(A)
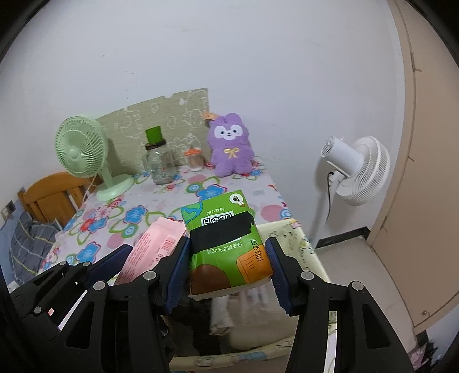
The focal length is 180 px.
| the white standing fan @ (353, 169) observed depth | 51.9 centimeters |
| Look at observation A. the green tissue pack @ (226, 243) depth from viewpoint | 11.0 centimeters |
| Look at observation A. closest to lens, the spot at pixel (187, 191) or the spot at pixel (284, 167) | the spot at pixel (187, 191) |
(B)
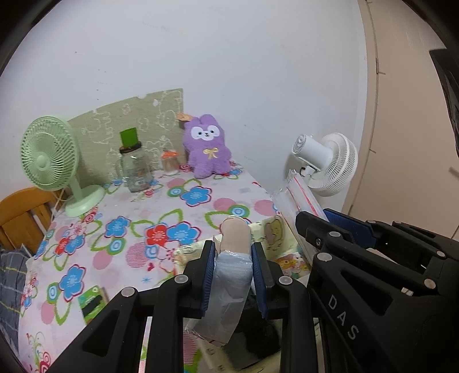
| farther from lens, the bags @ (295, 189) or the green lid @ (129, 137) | the green lid |
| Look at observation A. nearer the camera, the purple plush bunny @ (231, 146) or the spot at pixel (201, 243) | the spot at pixel (201, 243) |
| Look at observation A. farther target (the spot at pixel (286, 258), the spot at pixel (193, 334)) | the spot at pixel (193, 334) |
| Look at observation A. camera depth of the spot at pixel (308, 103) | 56.8 centimeters |
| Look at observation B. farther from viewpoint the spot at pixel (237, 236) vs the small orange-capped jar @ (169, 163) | the small orange-capped jar @ (169, 163) |
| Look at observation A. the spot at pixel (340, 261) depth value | 95.2 centimeters |
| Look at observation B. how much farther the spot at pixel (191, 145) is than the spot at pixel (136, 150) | 8.6 centimeters |
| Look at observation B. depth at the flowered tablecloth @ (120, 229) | 34.6 centimeters |
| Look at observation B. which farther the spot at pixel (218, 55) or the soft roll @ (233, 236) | the spot at pixel (218, 55) |
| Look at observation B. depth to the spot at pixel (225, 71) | 50.1 centimeters |
